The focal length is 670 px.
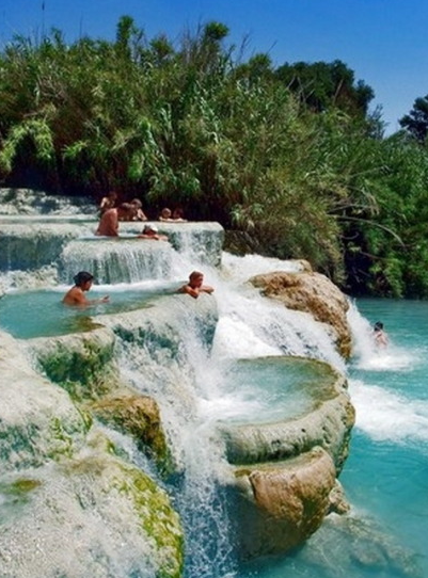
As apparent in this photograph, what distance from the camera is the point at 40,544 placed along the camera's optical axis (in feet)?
11.6

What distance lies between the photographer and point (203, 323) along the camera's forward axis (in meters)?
7.96

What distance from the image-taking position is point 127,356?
260 inches

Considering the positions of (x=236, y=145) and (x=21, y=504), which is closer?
(x=21, y=504)

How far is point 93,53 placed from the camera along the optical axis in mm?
17199

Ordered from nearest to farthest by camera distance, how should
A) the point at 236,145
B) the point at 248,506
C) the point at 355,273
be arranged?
the point at 248,506
the point at 236,145
the point at 355,273

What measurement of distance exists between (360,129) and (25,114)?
10071 millimetres

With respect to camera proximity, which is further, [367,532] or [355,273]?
[355,273]

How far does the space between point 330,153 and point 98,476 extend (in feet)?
46.3

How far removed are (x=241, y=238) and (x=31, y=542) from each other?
1166cm

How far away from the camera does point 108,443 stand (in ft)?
15.7

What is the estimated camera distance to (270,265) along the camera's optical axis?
13.2 meters

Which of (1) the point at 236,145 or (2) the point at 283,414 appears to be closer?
(2) the point at 283,414

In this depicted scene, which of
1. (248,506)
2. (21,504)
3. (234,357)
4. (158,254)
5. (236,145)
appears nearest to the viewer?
(21,504)

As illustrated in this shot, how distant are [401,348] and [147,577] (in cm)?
965

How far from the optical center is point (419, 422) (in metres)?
8.33

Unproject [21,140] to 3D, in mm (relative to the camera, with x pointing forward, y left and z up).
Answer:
(15859, 4481, 3468)

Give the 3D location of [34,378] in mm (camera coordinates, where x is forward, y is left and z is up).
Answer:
(4847, 1295, -644)

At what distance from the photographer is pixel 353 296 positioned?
61.6 ft

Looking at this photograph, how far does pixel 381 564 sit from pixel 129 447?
7.21ft

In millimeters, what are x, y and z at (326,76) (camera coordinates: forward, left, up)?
(40632, -6705, 12722)

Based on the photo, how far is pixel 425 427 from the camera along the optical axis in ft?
26.8

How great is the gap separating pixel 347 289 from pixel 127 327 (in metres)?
13.5
